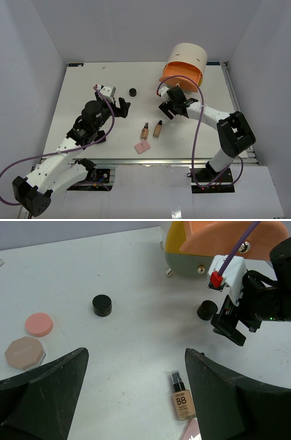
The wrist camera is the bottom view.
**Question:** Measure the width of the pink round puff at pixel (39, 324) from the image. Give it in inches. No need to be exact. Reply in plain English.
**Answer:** The pink round puff at pixel (39, 324) measures 2in across.

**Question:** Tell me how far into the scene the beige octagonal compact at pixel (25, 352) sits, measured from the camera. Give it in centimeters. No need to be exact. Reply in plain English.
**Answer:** Along the camera's viewing axis, the beige octagonal compact at pixel (25, 352) is 35cm out.

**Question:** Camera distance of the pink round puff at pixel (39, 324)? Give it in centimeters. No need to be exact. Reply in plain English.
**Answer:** Looking through the camera, the pink round puff at pixel (39, 324) is about 40cm away.

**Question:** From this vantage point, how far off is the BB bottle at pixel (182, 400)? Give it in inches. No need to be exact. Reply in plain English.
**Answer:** The BB bottle at pixel (182, 400) lies at roughly 14in from the camera.

